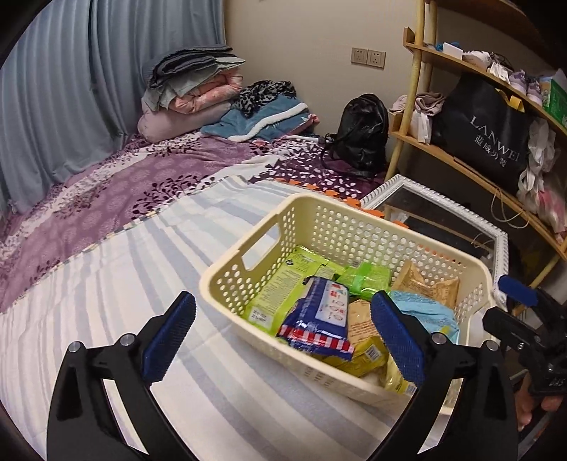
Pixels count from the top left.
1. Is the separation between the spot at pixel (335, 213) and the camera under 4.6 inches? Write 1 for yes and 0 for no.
0
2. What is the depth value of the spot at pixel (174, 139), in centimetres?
102.9 centimetres.
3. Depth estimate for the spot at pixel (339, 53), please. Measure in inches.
30.0 inches.
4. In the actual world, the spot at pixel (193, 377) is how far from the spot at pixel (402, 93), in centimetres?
109.3 centimetres.
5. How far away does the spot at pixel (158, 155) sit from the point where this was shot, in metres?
0.896 metres.
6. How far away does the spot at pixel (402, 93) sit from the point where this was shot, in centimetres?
68.1 centimetres.
